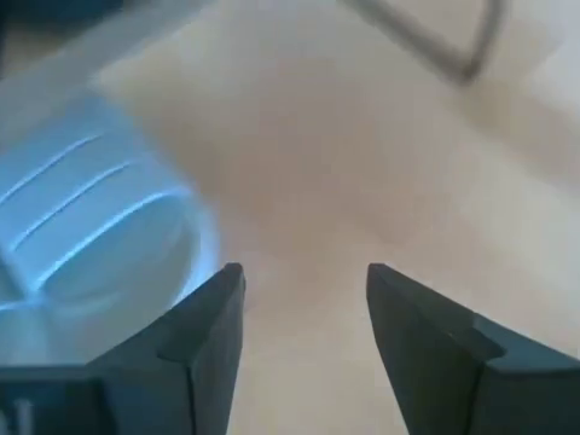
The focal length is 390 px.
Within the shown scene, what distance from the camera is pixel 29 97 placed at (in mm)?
300

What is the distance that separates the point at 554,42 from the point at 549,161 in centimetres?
8.6

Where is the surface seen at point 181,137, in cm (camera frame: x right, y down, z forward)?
(-7.3, -5.4, 26.4)

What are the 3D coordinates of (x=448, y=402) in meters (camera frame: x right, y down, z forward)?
(0.028, 0.032, 0.070)

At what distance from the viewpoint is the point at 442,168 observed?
0.23 m

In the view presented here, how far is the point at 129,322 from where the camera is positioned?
218 mm

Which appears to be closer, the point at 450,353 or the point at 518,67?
the point at 450,353

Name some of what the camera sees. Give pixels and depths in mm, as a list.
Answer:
- pale slide (50,266): 188 mm

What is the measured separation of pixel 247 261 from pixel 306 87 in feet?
0.41

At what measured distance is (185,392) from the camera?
2.21 inches

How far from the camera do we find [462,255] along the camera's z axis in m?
0.20

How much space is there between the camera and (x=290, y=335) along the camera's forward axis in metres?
0.20

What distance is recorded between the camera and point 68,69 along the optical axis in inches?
12.04

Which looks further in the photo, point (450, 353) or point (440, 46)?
point (440, 46)

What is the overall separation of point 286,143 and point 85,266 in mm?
144

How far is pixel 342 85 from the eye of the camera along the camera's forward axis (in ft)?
0.85

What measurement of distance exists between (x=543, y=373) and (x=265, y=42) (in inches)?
11.15

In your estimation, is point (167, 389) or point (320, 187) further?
point (320, 187)
